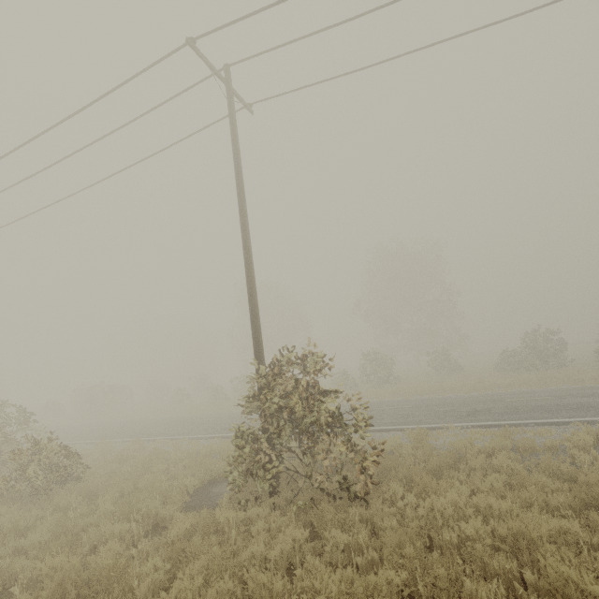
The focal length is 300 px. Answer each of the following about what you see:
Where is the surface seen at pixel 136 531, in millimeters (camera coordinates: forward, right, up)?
(6406, -3493, -4955)

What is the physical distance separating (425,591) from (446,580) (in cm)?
40

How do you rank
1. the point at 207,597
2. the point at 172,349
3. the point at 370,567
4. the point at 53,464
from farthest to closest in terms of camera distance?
the point at 172,349 → the point at 53,464 → the point at 370,567 → the point at 207,597

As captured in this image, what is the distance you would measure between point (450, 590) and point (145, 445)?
589 inches

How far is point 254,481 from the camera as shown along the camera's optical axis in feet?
24.5

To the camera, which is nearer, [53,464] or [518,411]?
[53,464]

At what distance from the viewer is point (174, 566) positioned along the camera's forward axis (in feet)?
16.8

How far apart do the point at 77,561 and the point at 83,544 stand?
1.85m

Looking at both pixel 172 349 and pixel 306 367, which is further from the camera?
pixel 172 349

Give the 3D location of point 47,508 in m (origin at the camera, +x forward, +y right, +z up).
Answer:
(8.25, -6.95, -5.76)

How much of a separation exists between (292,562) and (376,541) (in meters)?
1.52

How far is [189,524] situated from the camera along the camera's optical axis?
6.05 meters

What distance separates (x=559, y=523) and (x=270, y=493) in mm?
5351

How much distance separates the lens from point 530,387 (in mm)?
17844

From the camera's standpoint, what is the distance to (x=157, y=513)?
24.0 feet

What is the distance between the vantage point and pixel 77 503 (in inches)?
320

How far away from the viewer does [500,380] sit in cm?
2039

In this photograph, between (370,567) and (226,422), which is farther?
(226,422)

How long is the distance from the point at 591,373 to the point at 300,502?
2089 centimetres

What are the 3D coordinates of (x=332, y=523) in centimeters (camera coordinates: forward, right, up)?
(523, 58, -391)

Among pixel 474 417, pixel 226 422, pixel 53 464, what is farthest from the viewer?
pixel 226 422
